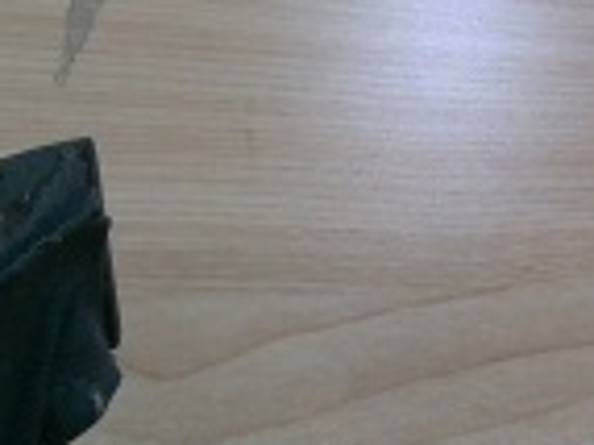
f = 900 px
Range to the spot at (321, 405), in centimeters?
13.9
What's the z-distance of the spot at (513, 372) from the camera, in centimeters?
14.4
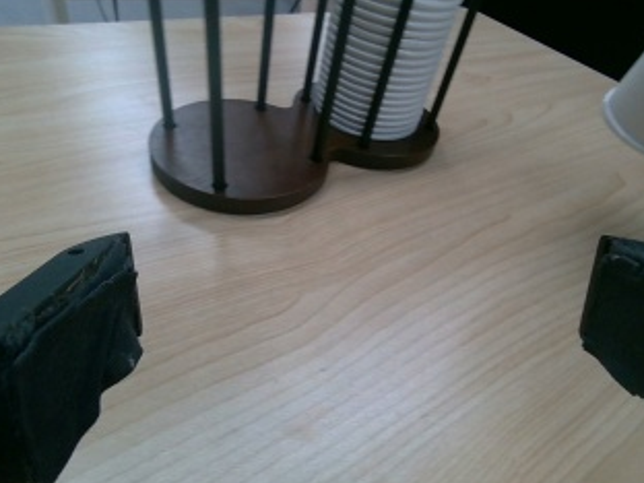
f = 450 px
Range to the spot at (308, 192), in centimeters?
25.5
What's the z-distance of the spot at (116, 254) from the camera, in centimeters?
8.0
